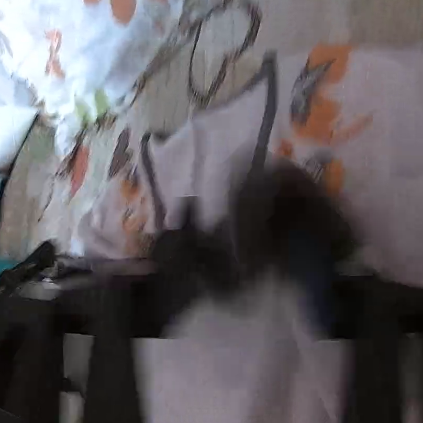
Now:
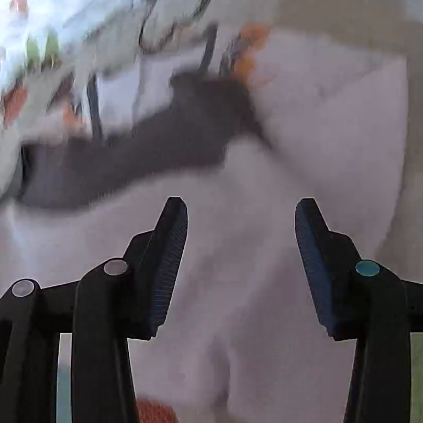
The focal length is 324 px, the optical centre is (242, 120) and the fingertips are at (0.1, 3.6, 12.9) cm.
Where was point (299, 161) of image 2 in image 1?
[417, 258]
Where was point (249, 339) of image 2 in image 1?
out of view
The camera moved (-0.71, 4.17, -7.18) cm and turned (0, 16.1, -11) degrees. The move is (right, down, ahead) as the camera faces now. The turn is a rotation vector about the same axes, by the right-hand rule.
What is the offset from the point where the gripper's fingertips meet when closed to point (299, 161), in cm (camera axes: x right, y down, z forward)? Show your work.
Match in image 1: (417, 258)
Lens distortion: too large to triangulate
Depth ≈ 20.2 cm
Right of the camera = (x − centre x) × depth ÷ focal length = (299 − 242) × 20.2 ÷ 324 = 3.6 cm
Down from the camera = (y − centre y) × depth ÷ focal length = (161 − 120) × 20.2 ÷ 324 = 2.6 cm
Offset = (right, down, depth) − fingertips = (3.6, 2.6, 20.2) − (0.1, 3.6, 12.9) = (3.5, -1.0, 7.3) cm
Between the fingers? no
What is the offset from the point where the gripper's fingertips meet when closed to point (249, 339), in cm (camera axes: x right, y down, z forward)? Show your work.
Match in image 1: out of view, so can't triangulate
Depth ≈ 15.1 cm
Right of the camera ≈ 0.4 cm
Down from the camera ≈ 12.2 cm
Offset = (right, down, depth) − fingertips = (0.4, 12.2, 15.1) − (0.1, 3.6, 12.9) = (0.3, 8.6, 2.2) cm
Between the fingers? no
